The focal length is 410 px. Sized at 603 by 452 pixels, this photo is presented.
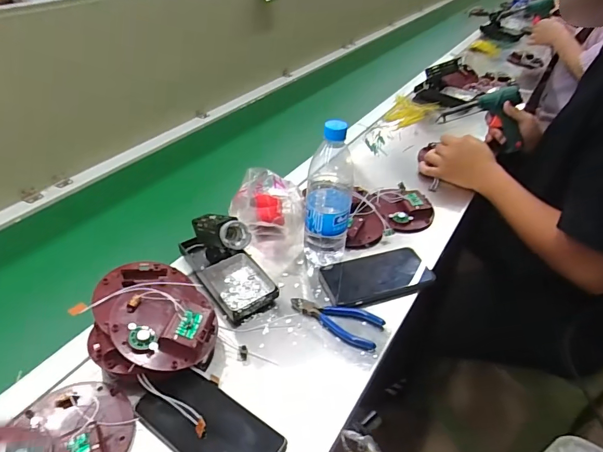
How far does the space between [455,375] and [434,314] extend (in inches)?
6.64

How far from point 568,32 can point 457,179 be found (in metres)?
0.890

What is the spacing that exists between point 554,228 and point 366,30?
1.445 m

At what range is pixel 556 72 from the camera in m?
1.396

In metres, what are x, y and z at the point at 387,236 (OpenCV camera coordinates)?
(0.144, 0.017, 0.695)

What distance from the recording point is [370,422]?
1.161m

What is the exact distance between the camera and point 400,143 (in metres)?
0.955

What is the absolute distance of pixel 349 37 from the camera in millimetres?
1760

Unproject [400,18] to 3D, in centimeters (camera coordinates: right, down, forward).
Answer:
(45.0, -95.0, 189.4)

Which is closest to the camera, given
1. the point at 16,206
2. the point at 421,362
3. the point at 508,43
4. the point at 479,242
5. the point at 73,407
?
the point at 73,407

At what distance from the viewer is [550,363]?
776 mm

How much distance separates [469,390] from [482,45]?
123.7cm

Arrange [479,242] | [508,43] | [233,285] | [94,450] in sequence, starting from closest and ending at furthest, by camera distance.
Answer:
[94,450], [233,285], [479,242], [508,43]

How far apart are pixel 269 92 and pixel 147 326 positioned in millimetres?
894

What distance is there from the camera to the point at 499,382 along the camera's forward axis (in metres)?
0.971

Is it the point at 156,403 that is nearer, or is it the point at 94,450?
the point at 94,450

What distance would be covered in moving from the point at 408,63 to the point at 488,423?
1.167 m

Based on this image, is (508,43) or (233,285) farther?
(508,43)

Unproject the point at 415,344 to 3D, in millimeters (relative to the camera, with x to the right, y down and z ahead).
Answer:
(328, 340, 1192)

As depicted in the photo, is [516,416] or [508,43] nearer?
[516,416]

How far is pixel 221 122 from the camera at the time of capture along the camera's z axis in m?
1.027

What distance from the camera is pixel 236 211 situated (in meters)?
0.695

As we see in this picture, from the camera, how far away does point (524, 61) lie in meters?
1.388
